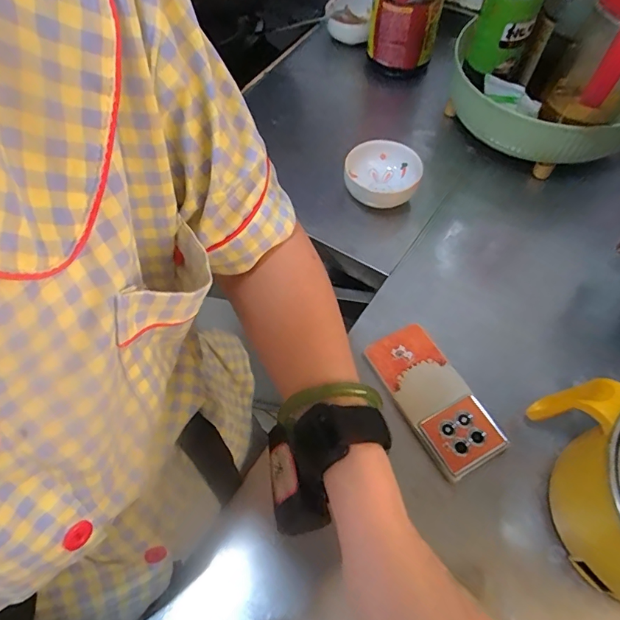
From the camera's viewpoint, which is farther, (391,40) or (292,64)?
(292,64)

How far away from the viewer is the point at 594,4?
20.58 inches

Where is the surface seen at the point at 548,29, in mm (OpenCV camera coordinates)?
(298, -351, 573)

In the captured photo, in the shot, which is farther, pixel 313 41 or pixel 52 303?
pixel 313 41

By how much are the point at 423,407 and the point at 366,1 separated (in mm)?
748

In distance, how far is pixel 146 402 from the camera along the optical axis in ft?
0.846

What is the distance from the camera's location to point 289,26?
2.784 feet

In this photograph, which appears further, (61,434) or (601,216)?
(601,216)

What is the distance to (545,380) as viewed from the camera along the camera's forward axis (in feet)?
1.885

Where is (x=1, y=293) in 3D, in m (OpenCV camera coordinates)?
(-0.112, -0.006, 0.158)

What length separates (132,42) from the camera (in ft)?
0.610

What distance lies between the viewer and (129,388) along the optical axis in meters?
0.243

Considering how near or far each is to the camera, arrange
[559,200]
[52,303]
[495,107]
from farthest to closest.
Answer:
1. [559,200]
2. [495,107]
3. [52,303]

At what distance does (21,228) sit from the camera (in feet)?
0.517

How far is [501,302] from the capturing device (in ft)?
2.089

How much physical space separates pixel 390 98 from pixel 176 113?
2.195 ft

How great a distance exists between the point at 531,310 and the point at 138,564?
55.5 cm

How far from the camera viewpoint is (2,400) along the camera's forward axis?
172 mm

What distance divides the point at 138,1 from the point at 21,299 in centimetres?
12.8

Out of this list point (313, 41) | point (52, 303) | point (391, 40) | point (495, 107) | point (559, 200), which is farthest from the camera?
point (313, 41)

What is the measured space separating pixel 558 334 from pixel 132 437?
21.76 inches

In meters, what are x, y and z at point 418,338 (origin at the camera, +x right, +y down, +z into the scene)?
(0.121, 0.032, 0.499)

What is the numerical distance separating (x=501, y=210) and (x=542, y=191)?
0.060 m
